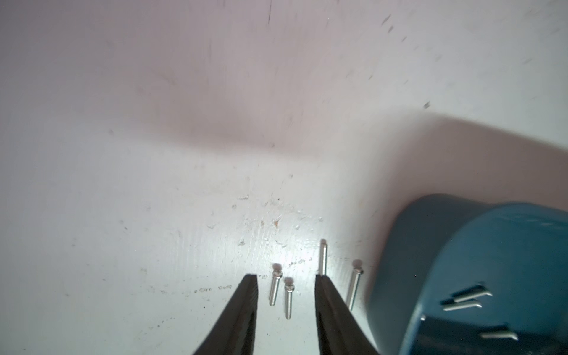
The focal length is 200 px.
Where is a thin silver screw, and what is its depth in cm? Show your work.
Pixel: (277, 274)
Opposite edges: (272, 305), (278, 270)
Size in the image = √((278 - 272)² + (305 - 270)²) = 36 px
Physical size ≈ 3.4 cm
Depth = focal length × physical size / size in the image = 200 × 3.4 / 36 = 18.9 cm
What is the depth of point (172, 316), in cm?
18.6
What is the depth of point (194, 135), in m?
0.16
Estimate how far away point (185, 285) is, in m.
0.18
